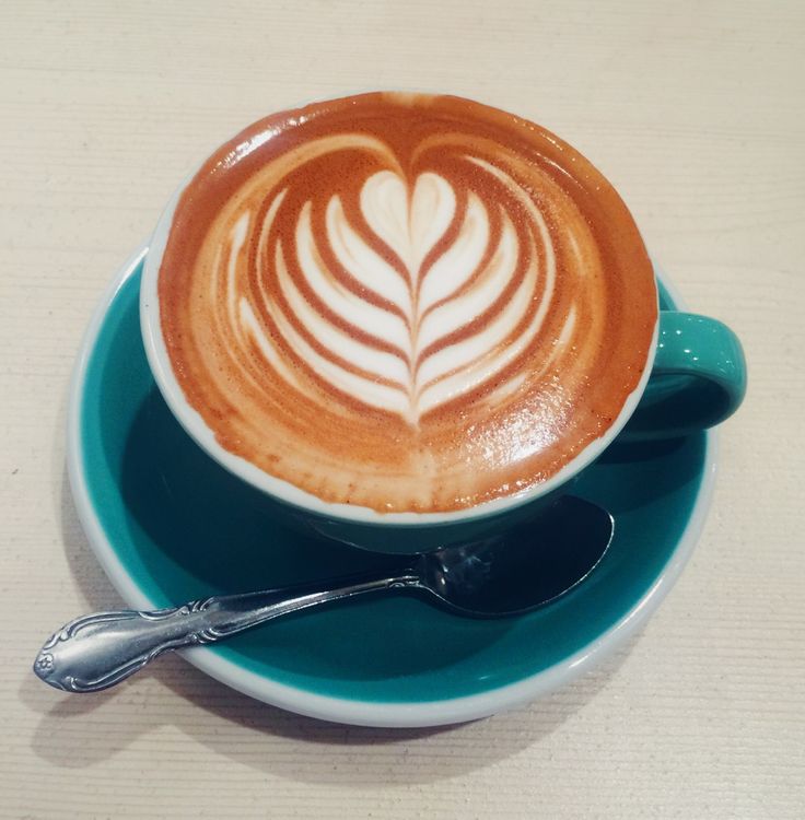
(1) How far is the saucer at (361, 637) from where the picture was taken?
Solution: Approximately 26.4 centimeters.
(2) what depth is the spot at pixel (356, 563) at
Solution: Looks like 27.9 centimeters.
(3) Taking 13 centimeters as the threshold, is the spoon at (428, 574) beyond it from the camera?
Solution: yes
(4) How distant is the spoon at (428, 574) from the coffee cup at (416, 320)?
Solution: I get 5.9 centimeters.
